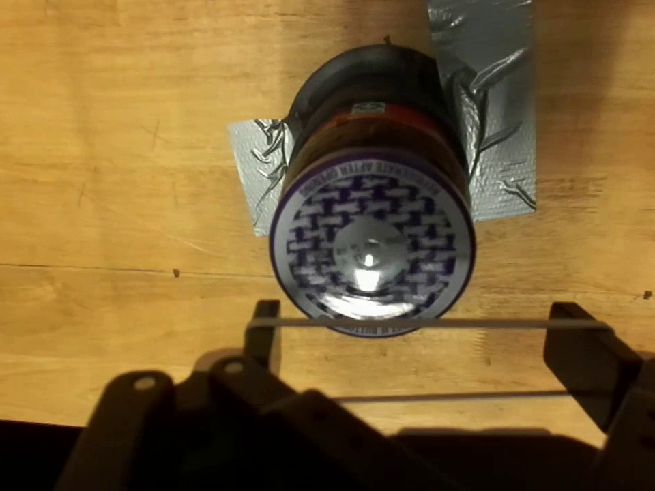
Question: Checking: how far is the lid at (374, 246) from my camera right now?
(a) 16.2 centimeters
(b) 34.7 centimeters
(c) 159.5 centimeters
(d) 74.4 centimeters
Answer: a

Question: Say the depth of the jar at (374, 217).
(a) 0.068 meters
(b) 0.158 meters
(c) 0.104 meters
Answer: b

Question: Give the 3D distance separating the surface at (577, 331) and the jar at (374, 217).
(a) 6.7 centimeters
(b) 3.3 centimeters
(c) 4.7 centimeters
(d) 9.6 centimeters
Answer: a

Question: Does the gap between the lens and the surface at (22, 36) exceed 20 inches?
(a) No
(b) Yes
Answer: a

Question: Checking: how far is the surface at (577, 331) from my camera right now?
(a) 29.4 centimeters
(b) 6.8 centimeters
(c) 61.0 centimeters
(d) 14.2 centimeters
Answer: d

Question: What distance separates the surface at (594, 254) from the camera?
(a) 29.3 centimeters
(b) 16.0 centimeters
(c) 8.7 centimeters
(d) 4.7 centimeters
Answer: a

